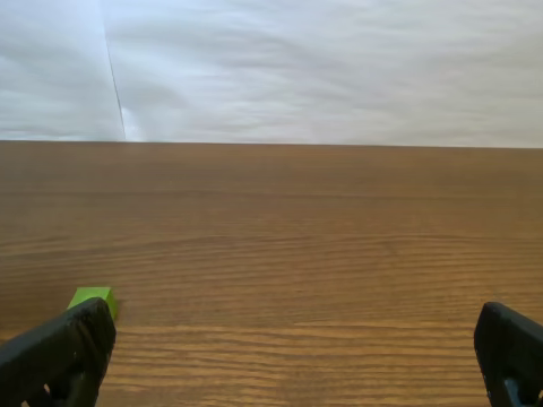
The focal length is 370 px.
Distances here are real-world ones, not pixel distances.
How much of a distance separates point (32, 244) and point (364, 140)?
0.492 metres

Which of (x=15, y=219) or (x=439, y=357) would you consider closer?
(x=439, y=357)

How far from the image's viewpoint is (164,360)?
281 millimetres

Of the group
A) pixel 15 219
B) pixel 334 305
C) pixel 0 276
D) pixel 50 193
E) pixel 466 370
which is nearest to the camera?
pixel 466 370

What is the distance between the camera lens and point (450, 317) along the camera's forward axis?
312 mm

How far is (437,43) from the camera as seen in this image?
1.765ft

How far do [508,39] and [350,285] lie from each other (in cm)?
46.2

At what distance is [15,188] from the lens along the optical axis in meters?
0.500

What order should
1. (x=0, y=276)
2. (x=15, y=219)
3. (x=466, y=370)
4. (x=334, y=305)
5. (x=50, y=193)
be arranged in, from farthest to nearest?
1. (x=50, y=193)
2. (x=15, y=219)
3. (x=0, y=276)
4. (x=334, y=305)
5. (x=466, y=370)

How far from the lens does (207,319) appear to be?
31.4 centimetres

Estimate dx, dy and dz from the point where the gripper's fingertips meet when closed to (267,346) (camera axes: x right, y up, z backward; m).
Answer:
(-0.009, -0.081, -0.191)

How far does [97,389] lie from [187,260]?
0.288 meters

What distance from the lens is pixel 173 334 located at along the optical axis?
301 millimetres

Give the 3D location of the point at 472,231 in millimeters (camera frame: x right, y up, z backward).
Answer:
(235, -32, -418)

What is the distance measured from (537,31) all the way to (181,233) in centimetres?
57.8

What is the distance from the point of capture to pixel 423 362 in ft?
0.903

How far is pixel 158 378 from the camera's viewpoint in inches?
10.57

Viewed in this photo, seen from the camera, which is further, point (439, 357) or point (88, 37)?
point (88, 37)

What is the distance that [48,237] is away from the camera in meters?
0.411

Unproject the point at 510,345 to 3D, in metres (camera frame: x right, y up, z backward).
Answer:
(0.054, -0.032, -0.079)

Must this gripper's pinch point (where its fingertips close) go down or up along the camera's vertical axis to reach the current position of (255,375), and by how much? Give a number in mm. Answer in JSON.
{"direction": "down", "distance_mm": 94}

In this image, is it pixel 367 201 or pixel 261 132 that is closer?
pixel 367 201

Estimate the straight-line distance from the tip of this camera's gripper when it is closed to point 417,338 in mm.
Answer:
239

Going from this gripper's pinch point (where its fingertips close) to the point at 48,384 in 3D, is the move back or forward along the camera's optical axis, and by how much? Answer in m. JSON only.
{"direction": "back", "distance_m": 0.022}

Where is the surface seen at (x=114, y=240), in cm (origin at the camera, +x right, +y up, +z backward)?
(-16.7, -4.0, -40.6)

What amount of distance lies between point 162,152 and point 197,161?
0.223ft

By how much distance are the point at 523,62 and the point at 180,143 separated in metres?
0.555
